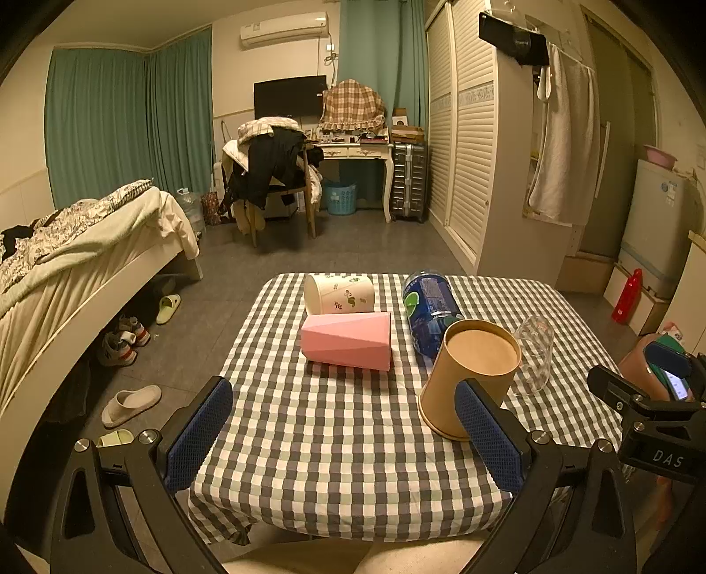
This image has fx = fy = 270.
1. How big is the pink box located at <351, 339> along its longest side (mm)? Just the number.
95
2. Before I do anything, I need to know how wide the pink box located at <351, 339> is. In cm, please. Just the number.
5.4
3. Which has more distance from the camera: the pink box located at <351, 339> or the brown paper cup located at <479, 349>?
pink box
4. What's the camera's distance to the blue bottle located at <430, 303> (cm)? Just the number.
29.7
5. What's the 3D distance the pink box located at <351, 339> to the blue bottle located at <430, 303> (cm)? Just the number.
10.0
